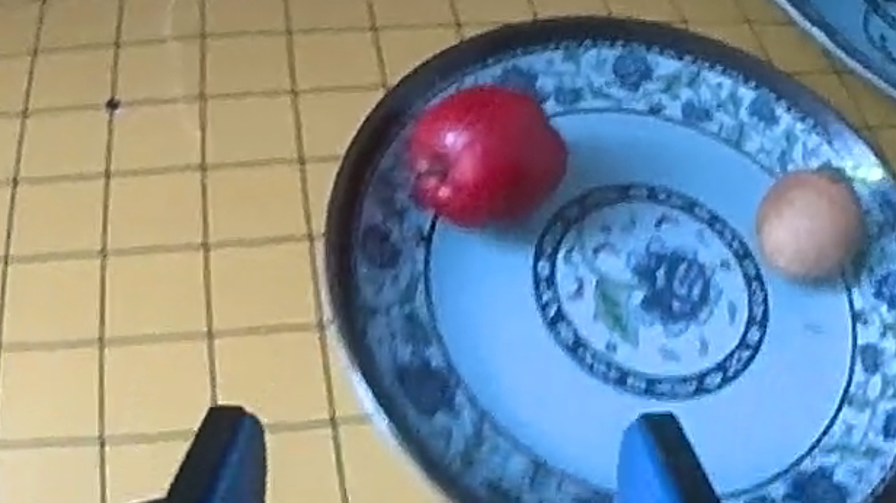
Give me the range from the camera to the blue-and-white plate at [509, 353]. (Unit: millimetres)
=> Around 183 mm.
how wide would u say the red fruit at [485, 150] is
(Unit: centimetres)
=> Around 3.3 cm.
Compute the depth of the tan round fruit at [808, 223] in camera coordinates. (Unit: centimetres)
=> Around 18.8 cm.
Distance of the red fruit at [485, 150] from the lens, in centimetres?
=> Around 18.3 cm.
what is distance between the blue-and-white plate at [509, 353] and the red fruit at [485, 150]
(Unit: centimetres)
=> Around 4.2 cm.
